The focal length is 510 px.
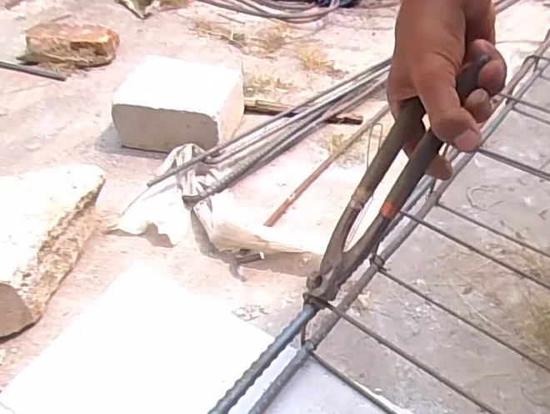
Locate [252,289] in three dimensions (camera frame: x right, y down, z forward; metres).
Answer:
(-0.031, 0.110, 0.680)

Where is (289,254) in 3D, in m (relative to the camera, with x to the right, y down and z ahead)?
(0.021, 0.068, 0.717)

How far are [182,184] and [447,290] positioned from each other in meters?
0.431

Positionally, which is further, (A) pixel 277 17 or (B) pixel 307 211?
(A) pixel 277 17

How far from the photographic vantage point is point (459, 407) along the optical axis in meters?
0.566

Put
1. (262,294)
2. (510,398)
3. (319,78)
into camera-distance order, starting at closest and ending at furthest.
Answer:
(510,398), (262,294), (319,78)

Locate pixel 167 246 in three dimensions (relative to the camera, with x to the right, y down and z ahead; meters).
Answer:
(-0.155, 0.057, 0.735)

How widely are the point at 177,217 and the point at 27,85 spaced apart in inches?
19.67

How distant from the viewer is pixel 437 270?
71.1 cm

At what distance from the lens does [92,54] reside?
3.519 ft

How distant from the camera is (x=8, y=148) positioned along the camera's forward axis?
88.4 centimetres

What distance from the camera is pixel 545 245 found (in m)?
0.745

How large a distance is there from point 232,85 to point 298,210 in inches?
10.63

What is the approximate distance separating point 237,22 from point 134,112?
1.764 feet

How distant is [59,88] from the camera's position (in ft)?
3.371

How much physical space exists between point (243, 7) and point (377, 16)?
34.5 cm

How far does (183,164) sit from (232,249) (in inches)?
7.03

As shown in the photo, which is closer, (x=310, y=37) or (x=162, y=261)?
(x=162, y=261)

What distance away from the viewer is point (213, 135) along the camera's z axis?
2.772 ft

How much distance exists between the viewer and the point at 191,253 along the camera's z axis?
2.383ft

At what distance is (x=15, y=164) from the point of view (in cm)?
86.0

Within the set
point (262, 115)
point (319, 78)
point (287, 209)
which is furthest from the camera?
point (319, 78)
